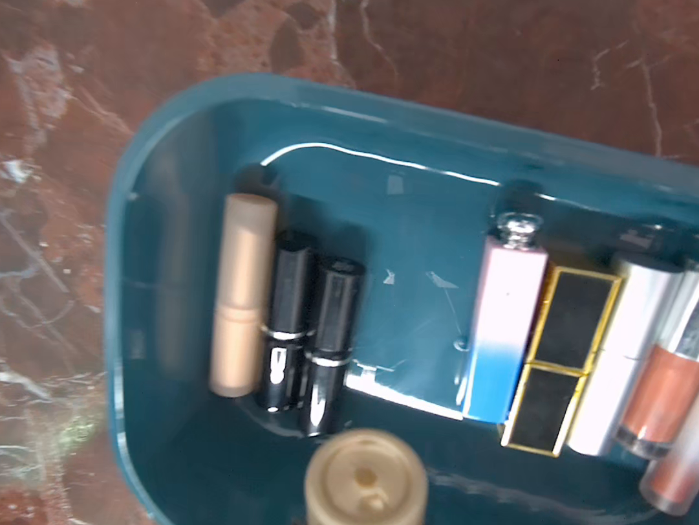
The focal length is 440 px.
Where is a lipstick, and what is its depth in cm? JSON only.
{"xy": [328, 355], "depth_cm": 18.6}
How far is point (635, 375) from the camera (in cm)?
16.5
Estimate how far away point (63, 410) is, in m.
0.246
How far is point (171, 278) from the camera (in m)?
0.164
